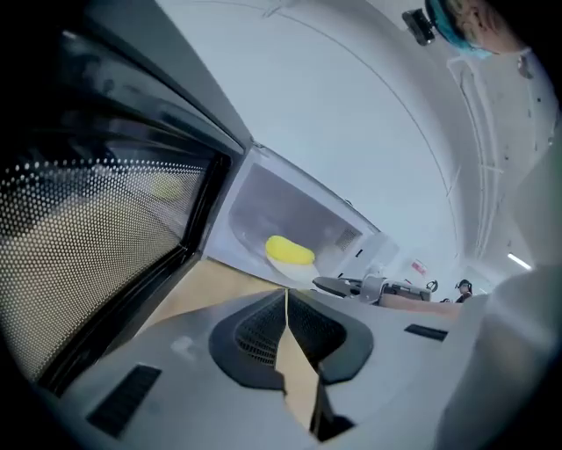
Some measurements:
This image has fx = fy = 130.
**Which is nearer to us in this shot, the spot at pixel (200, 167) or the spot at pixel (344, 257)?**
The spot at pixel (200, 167)

**please estimate depth for the spot at pixel (215, 232)**
~8.9 inches

**which is nearer, the spot at pixel (235, 286) or the spot at pixel (245, 274)**
The spot at pixel (235, 286)

**If I drew a straight line from the spot at pixel (202, 238) to the spot at pixel (245, 274), how long would it be?**
~5.2 inches

**If you measured from the camera, would the spot at pixel (202, 238) or the spot at pixel (214, 155) be closer?**
The spot at pixel (214, 155)

**How far are the spot at pixel (200, 167) and the spot at pixel (344, 257) from each other?**
~12.6 inches

**Estimate, in the real 3D scene, the distance from the spot at pixel (215, 232) to the spot at pixel (214, 155).**
~5.7 inches

